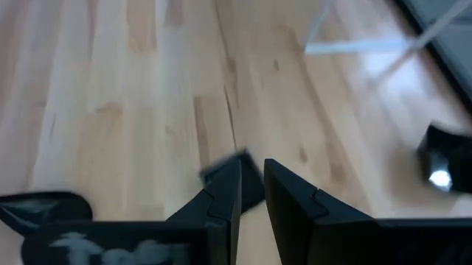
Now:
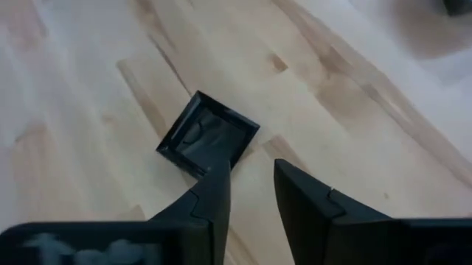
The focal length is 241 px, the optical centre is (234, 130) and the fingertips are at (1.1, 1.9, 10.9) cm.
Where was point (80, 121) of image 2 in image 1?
[149, 122]
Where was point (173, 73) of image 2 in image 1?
[230, 125]
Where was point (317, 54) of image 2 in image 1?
[330, 165]
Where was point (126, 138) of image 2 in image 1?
[176, 152]
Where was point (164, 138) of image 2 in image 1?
[204, 167]
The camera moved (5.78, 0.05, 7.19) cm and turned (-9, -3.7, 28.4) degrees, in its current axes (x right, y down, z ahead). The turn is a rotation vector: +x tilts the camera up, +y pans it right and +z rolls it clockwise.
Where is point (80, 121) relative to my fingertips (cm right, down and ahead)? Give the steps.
In image 1: (149, 122)
Lens distortion: small
Without the rotation = (149, 122) rotated by (9, 3.7, -28.4) degrees = (162, 123)
Parallax in x = 162 − 80 = 82 px
Pixels from centre = 162 − 234 = -72 px
Depth = (focal length × move right − pixels from centre × move ahead) / parallax = (241 × 5.78 − (-72) × 7.19) / 82 = (1392.98 − (-517.68)) / 82 = 1910.66 / 82 = 23.3 cm
Right of the camera ≈ -15.1 cm
Down from the camera ≈ -0.9 cm
Offset = (right, down, depth) − fingertips = (-15.1, -0.9, 23.3) − (1.1, 1.9, 10.9) = (-16.2, -2.8, 12.4) cm
Between the fingers? no
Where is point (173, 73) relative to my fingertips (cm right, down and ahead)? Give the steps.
In image 1: (230, 125)
Lens distortion: small
Without the rotation = (230, 125) rotated by (9, 3.7, -28.4) degrees = (234, 87)
Parallax in x = 234 − 173 = 61 px
Pixels from centre = 234 − 234 = 0 px
Depth = (focal length × move right − pixels from centre × move ahead) / parallax = (241 × 5.78 − 0 × 7.19) / 61 = (1392.98 − 0) / 61 = 1392.98 / 61 = 22.8 cm
Right of the camera = (x − centre x) × depth / focal length = (173 − 234) × 22.8 / 241 = -5.8 cm
Down from the camera = (y − centre y) × depth / focal length = (73 − 130) × 22.8 / 241 = -5.4 cm
Offset = (right, down, depth) − fingertips = (-5.8, -5.4, 22.8) − (1.1, 1.9, 10.9) = (-6.9, -7.3, 11.9) cm
Between the fingers? no
